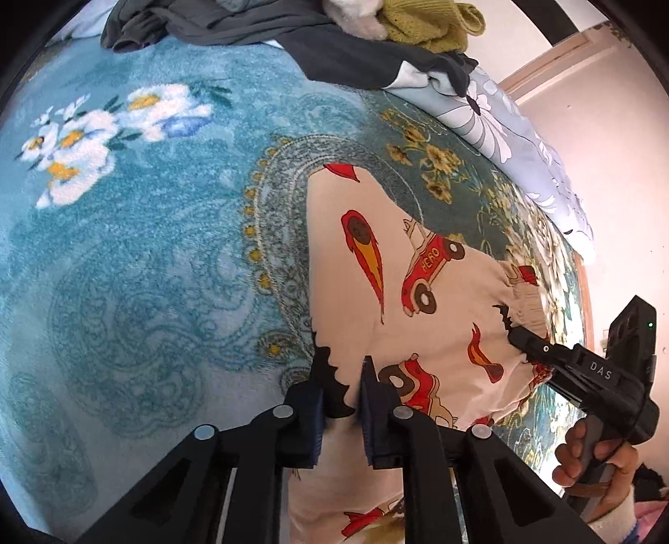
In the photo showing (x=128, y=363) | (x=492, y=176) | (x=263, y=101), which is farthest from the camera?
(x=492, y=176)

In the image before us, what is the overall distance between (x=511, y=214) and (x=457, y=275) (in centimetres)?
26.4

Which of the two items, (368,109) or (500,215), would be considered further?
(500,215)

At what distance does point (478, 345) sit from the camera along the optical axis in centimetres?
17.1

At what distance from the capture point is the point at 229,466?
2.44 inches

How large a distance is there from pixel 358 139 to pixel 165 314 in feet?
0.690

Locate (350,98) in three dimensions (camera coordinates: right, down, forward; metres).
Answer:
(0.013, -0.214, 0.222)

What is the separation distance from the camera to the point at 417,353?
0.481ft

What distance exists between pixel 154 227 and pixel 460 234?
0.266 metres

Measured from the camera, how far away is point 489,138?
29.7cm

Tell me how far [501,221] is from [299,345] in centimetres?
32.3

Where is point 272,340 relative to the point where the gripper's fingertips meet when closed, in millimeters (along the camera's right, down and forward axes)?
(-36, -9, 8)

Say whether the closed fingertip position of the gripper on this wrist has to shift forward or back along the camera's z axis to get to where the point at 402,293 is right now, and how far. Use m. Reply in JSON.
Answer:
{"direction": "forward", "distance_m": 0.023}

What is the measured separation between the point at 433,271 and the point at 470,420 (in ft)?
0.356

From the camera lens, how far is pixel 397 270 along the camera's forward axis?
0.511 feet

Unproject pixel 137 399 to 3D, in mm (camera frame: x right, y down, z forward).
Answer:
(-106, 55, 97)

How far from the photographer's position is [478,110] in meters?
0.293

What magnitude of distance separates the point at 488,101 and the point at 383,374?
53.5 cm

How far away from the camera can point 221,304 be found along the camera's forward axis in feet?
0.427

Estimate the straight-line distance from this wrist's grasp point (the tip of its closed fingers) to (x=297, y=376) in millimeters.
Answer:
28

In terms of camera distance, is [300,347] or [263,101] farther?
[263,101]

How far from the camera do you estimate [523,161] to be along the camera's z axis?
13.14 inches

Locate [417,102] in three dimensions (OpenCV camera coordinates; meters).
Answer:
(0.107, -0.260, 0.267)

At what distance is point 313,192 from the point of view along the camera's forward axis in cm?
14.4

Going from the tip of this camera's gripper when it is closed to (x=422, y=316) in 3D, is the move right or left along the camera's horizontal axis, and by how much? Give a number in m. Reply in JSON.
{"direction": "right", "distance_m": 0.054}

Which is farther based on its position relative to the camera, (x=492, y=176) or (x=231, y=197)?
(x=492, y=176)

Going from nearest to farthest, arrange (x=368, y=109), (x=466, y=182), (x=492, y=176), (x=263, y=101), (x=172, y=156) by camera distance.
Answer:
(x=172, y=156) → (x=263, y=101) → (x=368, y=109) → (x=466, y=182) → (x=492, y=176)
